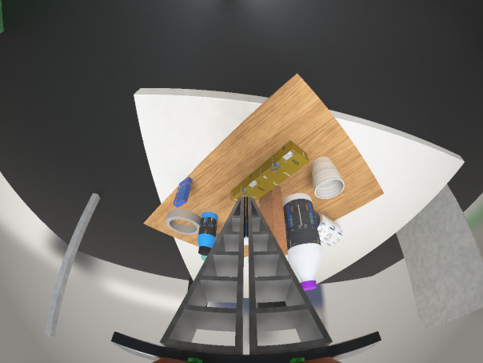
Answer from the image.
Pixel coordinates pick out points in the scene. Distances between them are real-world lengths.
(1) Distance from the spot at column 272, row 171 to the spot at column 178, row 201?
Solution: Around 18.0 cm.
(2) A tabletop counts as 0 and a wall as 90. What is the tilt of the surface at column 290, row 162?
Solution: Around 0 degrees.
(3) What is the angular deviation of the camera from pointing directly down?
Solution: Around 49 degrees.
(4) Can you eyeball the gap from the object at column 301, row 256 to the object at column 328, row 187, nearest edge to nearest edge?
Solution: Around 6.3 cm.
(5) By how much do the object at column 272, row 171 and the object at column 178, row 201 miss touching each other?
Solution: Around 8.3 cm.
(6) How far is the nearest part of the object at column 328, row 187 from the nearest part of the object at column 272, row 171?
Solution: Around 2.1 cm.
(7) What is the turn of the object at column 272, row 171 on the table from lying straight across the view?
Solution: Around 53 degrees.
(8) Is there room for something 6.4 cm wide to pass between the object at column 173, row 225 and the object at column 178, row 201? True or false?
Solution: True.
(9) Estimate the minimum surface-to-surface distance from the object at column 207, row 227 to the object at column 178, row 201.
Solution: Around 10.7 cm.
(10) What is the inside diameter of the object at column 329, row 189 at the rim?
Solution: Around 5.0 cm.
